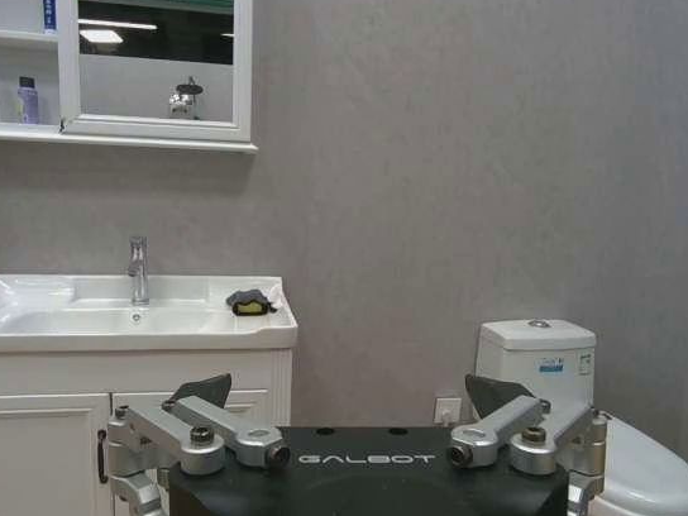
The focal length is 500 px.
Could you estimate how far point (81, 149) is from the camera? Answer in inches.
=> About 53.2 inches
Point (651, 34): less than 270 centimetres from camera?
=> Yes
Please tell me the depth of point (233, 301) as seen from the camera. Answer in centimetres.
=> About 133.0 centimetres
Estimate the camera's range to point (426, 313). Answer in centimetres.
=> About 164.6 centimetres
